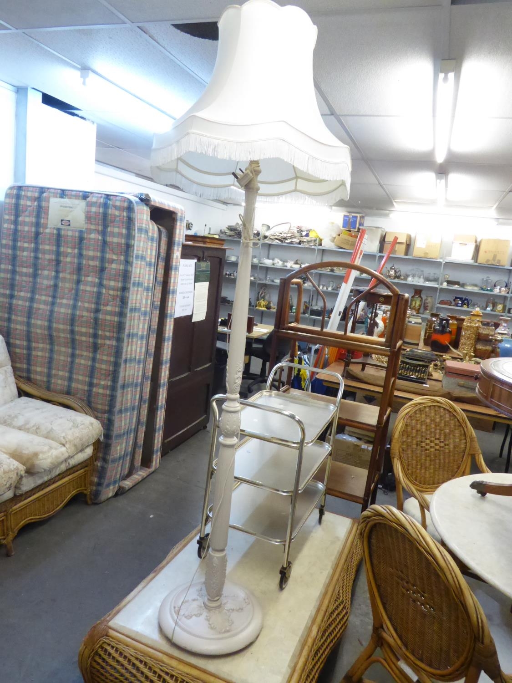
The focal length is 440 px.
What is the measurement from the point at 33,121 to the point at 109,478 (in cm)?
238

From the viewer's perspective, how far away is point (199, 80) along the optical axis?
8.38 feet

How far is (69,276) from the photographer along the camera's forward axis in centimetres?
249

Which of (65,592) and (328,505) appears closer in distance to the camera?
(65,592)

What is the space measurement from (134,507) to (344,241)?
17.1ft

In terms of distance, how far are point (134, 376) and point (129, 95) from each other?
6.19 feet

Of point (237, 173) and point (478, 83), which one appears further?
point (478, 83)

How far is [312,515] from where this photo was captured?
2.13 m

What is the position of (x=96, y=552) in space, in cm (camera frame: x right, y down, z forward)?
(-77, 102, 214)

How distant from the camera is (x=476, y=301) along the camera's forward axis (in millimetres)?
6871

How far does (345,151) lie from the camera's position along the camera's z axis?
1.05 m

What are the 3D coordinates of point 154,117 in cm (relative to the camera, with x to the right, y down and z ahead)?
(-79, -174, 344)

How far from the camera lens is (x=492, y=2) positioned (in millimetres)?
1482

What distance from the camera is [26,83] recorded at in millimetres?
2832

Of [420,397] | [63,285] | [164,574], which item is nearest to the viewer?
[164,574]

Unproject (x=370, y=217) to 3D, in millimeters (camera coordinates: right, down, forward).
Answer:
(1928, -2077, 7414)

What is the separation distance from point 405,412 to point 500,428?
3.48 metres

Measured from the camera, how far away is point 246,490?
194cm

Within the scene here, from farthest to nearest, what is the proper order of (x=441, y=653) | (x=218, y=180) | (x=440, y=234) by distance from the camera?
1. (x=440, y=234)
2. (x=218, y=180)
3. (x=441, y=653)

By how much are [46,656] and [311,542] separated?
1079 millimetres

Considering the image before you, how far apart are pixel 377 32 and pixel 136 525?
2.56 meters

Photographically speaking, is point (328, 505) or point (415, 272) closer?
point (328, 505)

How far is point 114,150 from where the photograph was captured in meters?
4.71
